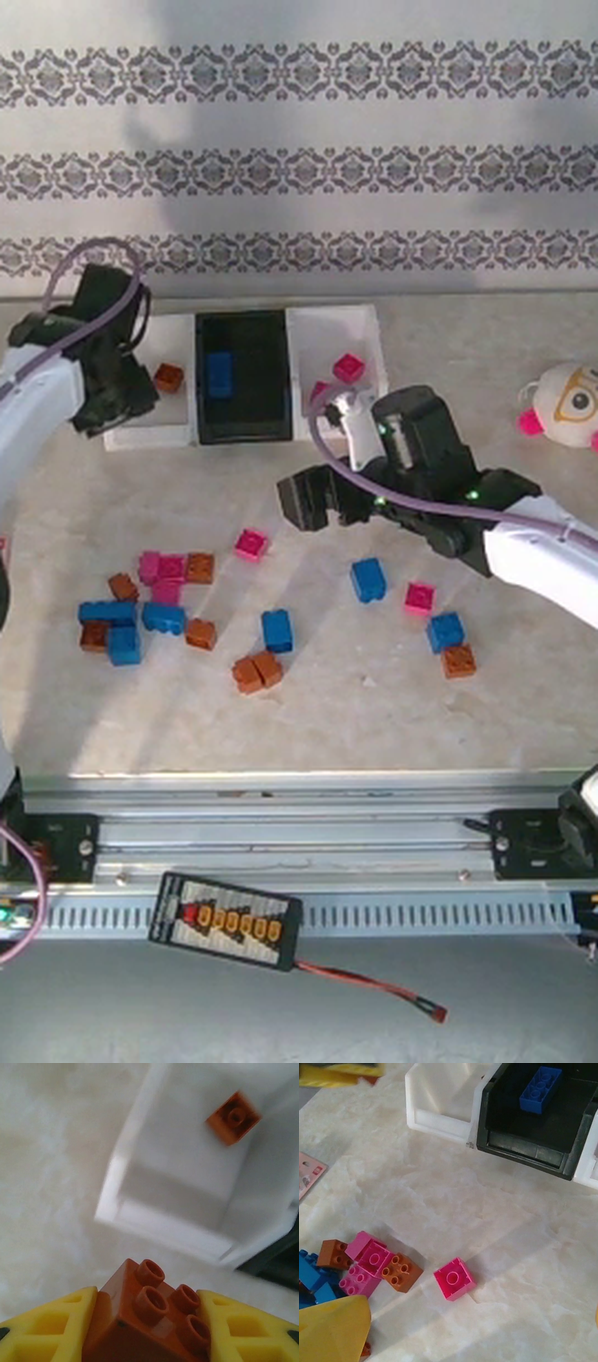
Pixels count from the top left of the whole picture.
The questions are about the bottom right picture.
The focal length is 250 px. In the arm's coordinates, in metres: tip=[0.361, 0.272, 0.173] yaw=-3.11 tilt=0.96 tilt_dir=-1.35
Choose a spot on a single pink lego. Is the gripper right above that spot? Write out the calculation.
Single pink lego: at (454, 1278)
Going straight down, the gripper lands at: (527, 1328)
Gap right in the image ~ -0.068 m
Gap up in the image ~ 0.046 m
Image right, in the arm's axes = (cos(yaw), sin(yaw)) = (cos(-3.11), sin(-3.11)) = (-1.000, -0.032)
Image up, in the arm's axes = (-sin(yaw), cos(yaw)) = (0.032, -1.000)
Move = gap right * image right + gap up * image up = -0.068 * (-1.000, -0.032) + 0.046 * (0.032, -1.000) = (0.069, -0.044) m
Goal = tip + move = (0.361, 0.272) + (0.069, -0.044) = (0.430, 0.228) m
Distance to move = sqrt(0.069**2 + (-0.044)**2) = 0.082 m
Lined up (within 0.02 m)? 0.082 >= 0.02, so no
